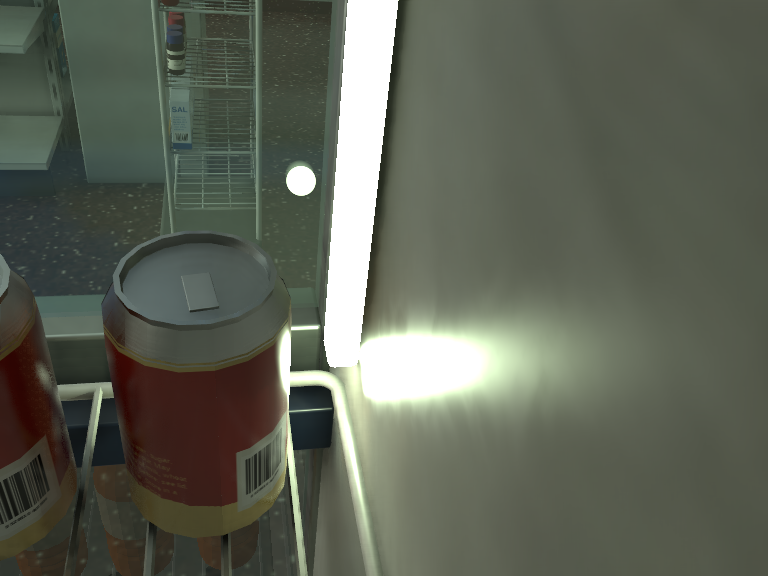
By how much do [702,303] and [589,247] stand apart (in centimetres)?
3.0

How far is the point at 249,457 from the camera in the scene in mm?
272

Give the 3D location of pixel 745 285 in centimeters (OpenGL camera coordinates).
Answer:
(4.2, 0.0, -8.3)

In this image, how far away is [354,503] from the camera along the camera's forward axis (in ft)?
1.062

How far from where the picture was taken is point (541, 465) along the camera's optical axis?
0.461 ft

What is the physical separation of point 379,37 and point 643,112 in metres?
0.153

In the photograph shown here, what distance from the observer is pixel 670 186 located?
97mm

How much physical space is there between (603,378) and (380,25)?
0.528 ft

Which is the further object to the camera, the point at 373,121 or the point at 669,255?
the point at 373,121

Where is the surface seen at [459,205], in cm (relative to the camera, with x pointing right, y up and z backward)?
(1.9, 2.1, -18.4)

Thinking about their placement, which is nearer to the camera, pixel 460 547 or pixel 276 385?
pixel 460 547

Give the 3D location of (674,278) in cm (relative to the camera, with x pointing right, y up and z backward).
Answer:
(3.9, 0.1, -9.7)

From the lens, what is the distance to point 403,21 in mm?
234

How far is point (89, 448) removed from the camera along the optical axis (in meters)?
0.329

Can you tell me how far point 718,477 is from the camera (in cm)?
8.9

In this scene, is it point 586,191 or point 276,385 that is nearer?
point 586,191

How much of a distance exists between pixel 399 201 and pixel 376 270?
4.8cm

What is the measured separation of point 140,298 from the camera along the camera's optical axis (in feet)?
0.802

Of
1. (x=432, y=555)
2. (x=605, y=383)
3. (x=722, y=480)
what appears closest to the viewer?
(x=722, y=480)

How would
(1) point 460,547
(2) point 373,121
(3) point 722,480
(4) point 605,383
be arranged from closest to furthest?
(3) point 722,480, (4) point 605,383, (1) point 460,547, (2) point 373,121

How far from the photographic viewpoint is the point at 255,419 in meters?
0.263

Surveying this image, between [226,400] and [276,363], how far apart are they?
22mm

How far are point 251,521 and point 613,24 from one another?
0.813ft
